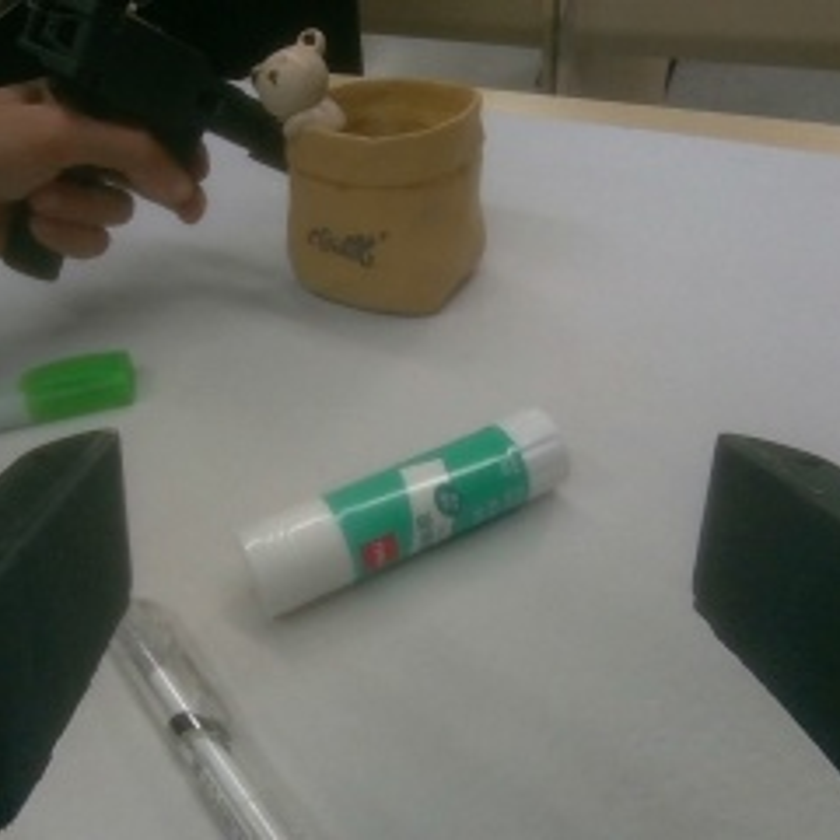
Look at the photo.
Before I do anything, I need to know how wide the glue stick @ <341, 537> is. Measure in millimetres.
About 23 millimetres.
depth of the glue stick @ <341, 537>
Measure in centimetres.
About 20.2 centimetres.
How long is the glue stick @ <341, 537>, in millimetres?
About 95 millimetres.
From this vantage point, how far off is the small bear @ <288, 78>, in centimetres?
About 27.5 centimetres.
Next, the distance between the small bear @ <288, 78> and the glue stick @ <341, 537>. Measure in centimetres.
About 17.2 centimetres.
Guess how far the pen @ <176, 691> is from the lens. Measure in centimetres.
About 19.5 centimetres.
